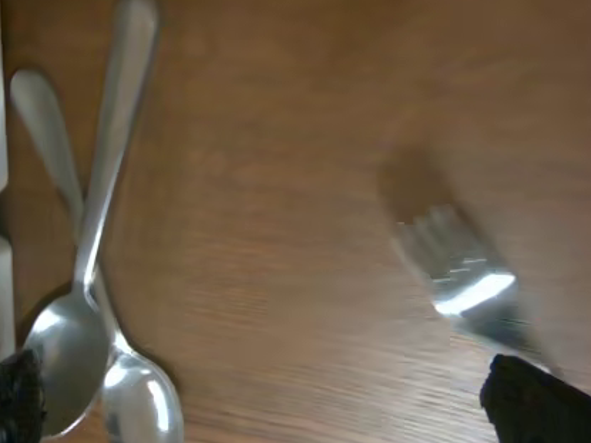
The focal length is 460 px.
What depth does the camera see the point at 224,94 at? Report lengths in meters.
0.171
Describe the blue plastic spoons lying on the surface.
The spoons are not blue plastic; they are silver-coloured metal.
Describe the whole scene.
Two metal spoons lie crossed over each other on the left of a brown wooden surface, and a shiny metal fork appears on the right, slightly blurred. Pale objects are partly visible at the left edge. Dark gripper tips show in the two lower corners.
distance from camera to the point at 258,185? Report lengths in meters.
0.180
depth of the point at 241,128
Report lengths in meters.
0.174
From the viewpoint of this shot, is the fork at 460,274 under 0.3 meters away?
yep
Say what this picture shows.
The picture shows metal cutlery on a brown wooden surface, seen from above between dark gripper tips.
